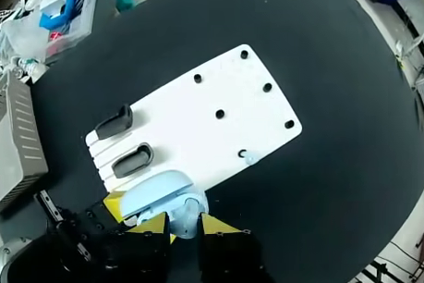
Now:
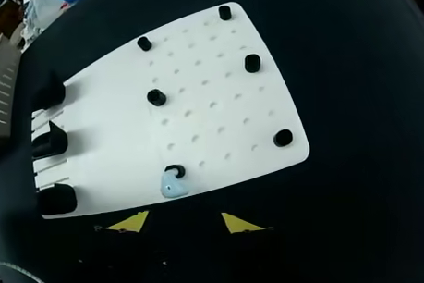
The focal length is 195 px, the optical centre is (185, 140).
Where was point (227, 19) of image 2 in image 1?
[245, 58]
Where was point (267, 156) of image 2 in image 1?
[283, 134]
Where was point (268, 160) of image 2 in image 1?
[284, 136]
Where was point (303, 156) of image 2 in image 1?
[299, 132]
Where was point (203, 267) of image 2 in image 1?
[266, 206]
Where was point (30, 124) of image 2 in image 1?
[85, 152]
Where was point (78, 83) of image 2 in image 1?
[141, 110]
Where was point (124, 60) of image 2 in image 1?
[182, 91]
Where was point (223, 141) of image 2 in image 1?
[261, 131]
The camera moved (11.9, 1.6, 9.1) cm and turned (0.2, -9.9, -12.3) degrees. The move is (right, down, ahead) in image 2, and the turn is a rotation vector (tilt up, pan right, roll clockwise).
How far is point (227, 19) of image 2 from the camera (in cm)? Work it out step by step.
Match in image 1: (245, 58)
Lens distortion: too large to triangulate
Depth ≈ 15.0 cm
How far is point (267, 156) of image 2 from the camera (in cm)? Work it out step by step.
Match in image 1: (283, 134)
Lens distortion: too large to triangulate
Depth ≈ 12.9 cm
